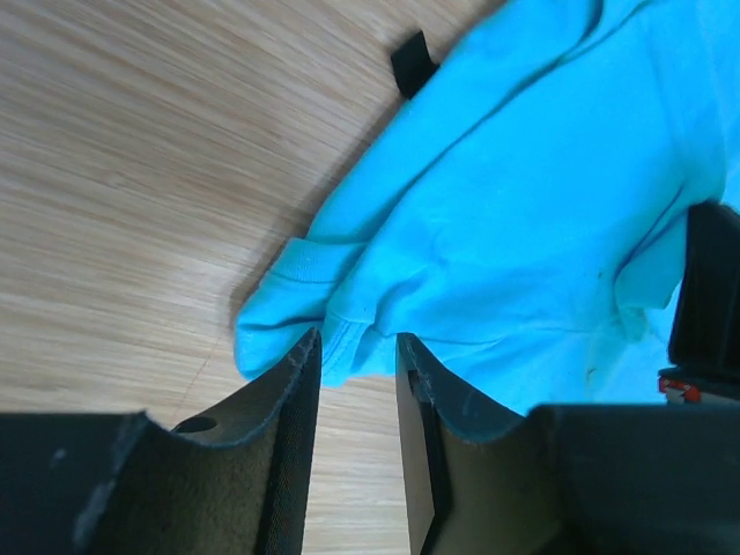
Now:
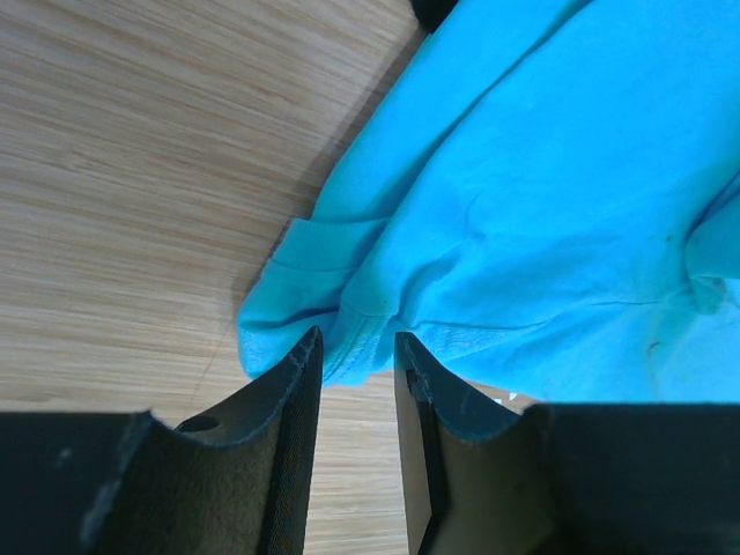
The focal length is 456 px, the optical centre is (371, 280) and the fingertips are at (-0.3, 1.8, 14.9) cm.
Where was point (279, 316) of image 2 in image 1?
[273, 320]
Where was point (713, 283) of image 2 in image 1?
[637, 315]
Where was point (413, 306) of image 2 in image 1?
[386, 319]
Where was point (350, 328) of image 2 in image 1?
[334, 333]
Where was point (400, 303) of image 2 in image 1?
[376, 314]
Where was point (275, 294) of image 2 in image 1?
[271, 300]
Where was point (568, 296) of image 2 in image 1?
[515, 319]
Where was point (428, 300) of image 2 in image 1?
[398, 314]
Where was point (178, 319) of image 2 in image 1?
[182, 321]
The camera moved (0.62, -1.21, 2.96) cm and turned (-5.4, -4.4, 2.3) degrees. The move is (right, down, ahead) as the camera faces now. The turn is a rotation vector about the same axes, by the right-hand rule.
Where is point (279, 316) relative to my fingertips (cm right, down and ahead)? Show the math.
In image 1: (273, 320)
Lens distortion: small
Corrected for the turn = (273, 320) rotated by (5.4, 4.4, -2.3) degrees = (310, 280)
Disparity in y = 280 - 316 = -36 px
Pixels from centre = 280 - 280 = 0 px
Depth = (focal length · move down - pixels from centre · move ahead) / disparity = (456 · (-1.21) - 0 · 2.96) / (-36) = (-551.76 - 0) / (-36) = -551.76 / (-36) = 15.3 cm
Right of the camera = (x - centre x) · depth / focal length = (279 - 371) · 15.3 / 456 = -3.1 cm
Down from the camera = (y - centre y) · depth / focal length = (316 - 280) · 15.3 / 456 = 1.2 cm
Offset = (right, down, depth) - fingertips = (-3.1, 1.2, 15.3) - (-0.3, 1.8, 14.9) = (-2.8, -0.6, 0.4) cm
Between the fingers? maybe
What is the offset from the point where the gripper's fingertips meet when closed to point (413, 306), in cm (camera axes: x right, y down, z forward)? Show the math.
In image 1: (386, 319)
Lens distortion: small
Corrected for the turn = (386, 319) rotated by (5.4, 4.4, -2.3) degrees = (422, 275)
Disparity in y = 275 - 306 = -31 px
Pixels from centre = 275 - 280 = -5 px
Depth = (focal length · move down - pixels from centre · move ahead) / disparity = (456 · (-1.21) - (-5) · 2.96) / (-31) = (-551.76 - (-14.8)) / (-31) = -536.96 / (-31) = 17.3 cm
Right of the camera = (x - centre x) · depth / focal length = (413 - 371) · 17.3 / 456 = 1.6 cm
Down from the camera = (y - centre y) · depth / focal length = (306 - 280) · 17.3 / 456 = 1.0 cm
Offset = (right, down, depth) - fingertips = (1.6, 1.0, 17.3) - (-0.3, 1.8, 14.9) = (1.9, -0.8, 2.4) cm
Between the fingers? no
